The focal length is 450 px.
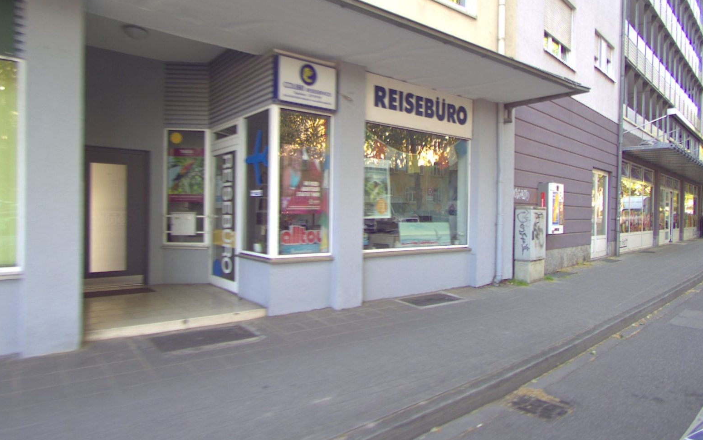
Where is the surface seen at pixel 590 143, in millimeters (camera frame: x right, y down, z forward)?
(6204, -1906, 11865)

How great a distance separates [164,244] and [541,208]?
6772 millimetres

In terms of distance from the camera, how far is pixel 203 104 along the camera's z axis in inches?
280

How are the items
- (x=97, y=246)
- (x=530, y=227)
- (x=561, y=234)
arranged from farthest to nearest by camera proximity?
1. (x=561, y=234)
2. (x=530, y=227)
3. (x=97, y=246)

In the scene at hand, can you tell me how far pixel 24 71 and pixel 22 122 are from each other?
42 cm

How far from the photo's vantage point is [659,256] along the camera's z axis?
45.2ft

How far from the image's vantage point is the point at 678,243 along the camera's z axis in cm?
1897

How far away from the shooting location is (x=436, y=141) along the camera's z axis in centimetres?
918

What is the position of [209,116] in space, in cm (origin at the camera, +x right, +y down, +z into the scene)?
(-228, -159, 712)

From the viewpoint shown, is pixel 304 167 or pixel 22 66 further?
pixel 304 167

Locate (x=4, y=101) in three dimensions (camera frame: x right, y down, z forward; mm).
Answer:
(-3357, -1098, 4239)

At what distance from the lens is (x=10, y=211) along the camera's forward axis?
13.8ft

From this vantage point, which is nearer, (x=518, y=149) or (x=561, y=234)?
(x=518, y=149)

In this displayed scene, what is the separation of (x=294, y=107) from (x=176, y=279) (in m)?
3.47

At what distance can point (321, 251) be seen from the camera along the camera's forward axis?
5945mm

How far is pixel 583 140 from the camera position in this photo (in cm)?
1134

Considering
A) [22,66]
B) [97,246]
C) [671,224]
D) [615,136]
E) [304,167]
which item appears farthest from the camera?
[671,224]

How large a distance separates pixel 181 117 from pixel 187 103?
0.79ft

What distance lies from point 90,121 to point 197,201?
1.90 meters

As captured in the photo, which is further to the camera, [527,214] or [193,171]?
[527,214]

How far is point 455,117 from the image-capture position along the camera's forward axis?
748 cm

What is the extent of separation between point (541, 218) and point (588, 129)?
4.36m

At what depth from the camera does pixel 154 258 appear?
7025 millimetres
